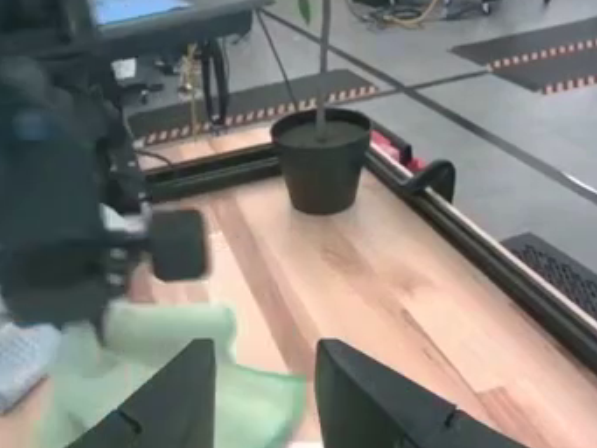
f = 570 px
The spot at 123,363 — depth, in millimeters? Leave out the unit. 335
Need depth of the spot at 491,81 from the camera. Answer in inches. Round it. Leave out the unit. 139
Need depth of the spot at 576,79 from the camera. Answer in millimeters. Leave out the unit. 3424
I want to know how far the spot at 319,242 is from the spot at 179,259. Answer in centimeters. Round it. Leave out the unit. 33
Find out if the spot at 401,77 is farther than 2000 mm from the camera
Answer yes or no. yes
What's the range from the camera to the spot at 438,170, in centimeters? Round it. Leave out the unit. 73
